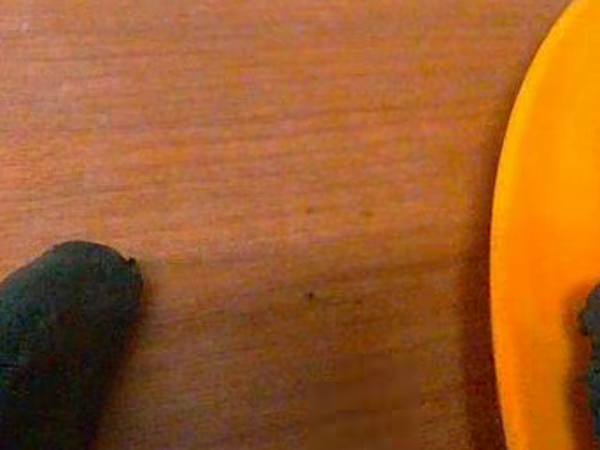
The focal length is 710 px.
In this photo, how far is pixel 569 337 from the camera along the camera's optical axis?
3.85 inches

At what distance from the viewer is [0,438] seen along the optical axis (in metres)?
0.066

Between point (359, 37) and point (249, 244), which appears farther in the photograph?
point (359, 37)

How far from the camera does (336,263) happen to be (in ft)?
0.369

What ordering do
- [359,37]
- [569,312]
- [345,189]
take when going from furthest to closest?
[359,37] > [345,189] > [569,312]

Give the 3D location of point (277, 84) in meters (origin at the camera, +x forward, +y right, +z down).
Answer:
(0.133, -0.004, -0.027)

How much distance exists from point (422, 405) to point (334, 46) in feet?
0.245

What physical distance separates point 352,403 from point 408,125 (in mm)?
56

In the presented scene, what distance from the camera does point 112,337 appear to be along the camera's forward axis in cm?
8.9

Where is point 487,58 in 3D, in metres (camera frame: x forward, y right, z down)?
(0.146, 0.039, -0.035)

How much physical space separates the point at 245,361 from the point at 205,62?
2.40 inches

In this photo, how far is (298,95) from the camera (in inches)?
5.22

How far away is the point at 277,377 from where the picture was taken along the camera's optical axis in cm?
10.1

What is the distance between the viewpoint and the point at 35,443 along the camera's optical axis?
72 mm

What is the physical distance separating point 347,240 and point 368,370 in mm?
22

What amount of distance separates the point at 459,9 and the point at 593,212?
0.064 meters

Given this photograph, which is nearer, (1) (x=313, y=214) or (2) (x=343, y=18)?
(1) (x=313, y=214)

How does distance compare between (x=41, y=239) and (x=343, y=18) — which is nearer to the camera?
(x=41, y=239)

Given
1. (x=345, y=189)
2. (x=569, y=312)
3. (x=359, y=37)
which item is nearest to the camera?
(x=569, y=312)

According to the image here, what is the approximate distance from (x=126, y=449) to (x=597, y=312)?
64mm

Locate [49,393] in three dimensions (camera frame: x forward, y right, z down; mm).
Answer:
(75, -26, 18)

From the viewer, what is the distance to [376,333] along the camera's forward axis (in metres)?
0.107

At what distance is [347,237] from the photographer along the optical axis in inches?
4.55
